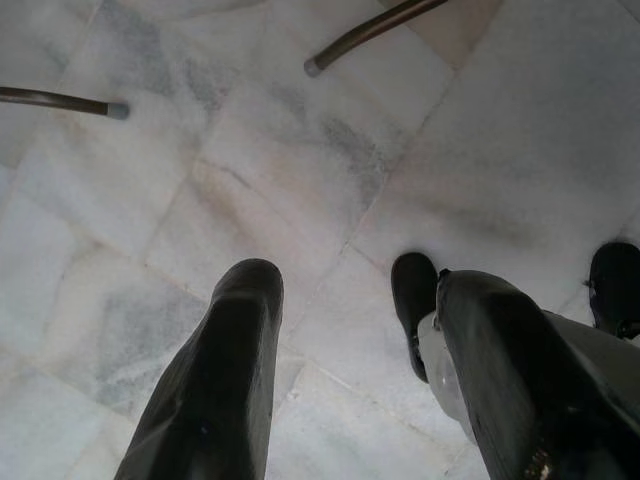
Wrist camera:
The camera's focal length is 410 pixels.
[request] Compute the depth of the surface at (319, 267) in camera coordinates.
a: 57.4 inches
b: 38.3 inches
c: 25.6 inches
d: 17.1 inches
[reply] c
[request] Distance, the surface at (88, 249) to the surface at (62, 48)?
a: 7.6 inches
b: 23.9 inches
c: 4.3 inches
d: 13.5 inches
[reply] d
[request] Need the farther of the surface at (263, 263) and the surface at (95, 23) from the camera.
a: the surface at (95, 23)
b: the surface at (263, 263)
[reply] a
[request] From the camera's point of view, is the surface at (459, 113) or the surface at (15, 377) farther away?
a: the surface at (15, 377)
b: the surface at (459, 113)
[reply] a
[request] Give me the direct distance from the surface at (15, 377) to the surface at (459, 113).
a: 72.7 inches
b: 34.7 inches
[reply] b
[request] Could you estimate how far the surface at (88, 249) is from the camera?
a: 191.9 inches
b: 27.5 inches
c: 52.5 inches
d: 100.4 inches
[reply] b
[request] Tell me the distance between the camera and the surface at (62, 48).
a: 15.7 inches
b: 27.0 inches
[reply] b
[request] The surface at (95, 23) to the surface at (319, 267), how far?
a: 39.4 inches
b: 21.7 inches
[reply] b
